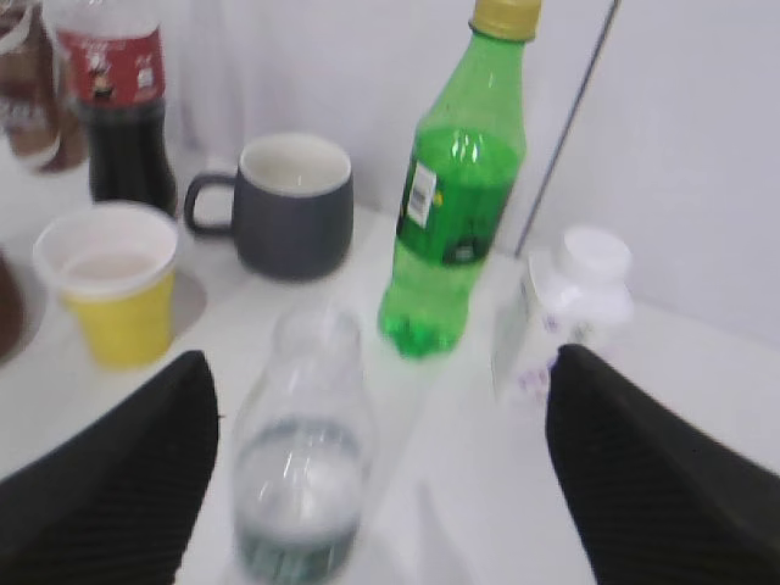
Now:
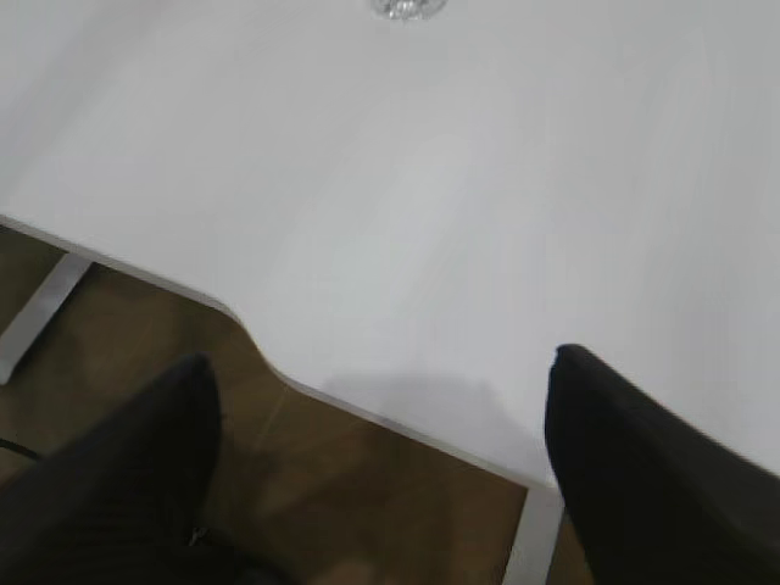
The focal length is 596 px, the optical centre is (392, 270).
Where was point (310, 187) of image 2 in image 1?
out of view
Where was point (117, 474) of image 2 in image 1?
on the gripper
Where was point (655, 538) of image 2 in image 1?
on the gripper
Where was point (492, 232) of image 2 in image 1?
out of view
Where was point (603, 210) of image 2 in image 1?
out of view
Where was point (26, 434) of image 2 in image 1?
out of view
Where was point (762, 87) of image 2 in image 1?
out of view
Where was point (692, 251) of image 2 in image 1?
out of view
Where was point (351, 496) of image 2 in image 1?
out of view
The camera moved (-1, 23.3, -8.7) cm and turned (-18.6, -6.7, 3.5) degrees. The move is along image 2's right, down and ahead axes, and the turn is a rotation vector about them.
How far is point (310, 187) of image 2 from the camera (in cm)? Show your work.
Same point in image 1: out of view, so can't triangulate
Depth ≈ 34.5 cm
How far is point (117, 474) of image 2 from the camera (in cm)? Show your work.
Same point in image 1: it moves with the camera, so can't triangulate
Depth ≈ 7.9 cm
